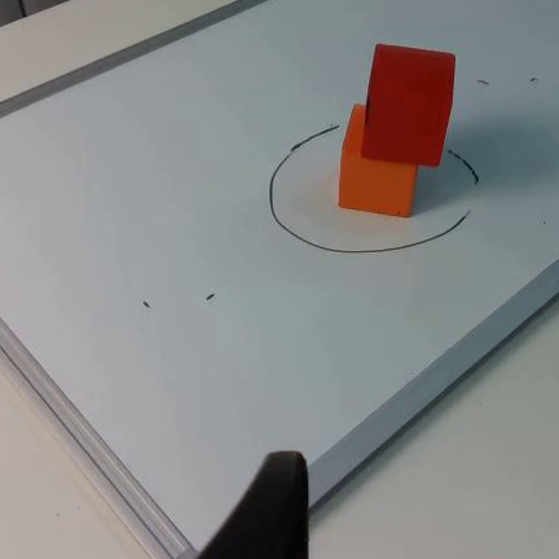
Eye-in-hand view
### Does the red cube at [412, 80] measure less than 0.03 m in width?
No

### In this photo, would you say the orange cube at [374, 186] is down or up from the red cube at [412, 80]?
Down

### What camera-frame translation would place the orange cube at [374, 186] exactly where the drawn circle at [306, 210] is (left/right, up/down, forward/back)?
Left 0.046 m; down 0.014 m; forward 0.015 m

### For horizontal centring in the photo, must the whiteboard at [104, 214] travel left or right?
Right

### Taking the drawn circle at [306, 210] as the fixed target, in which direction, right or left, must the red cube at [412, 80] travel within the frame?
Left

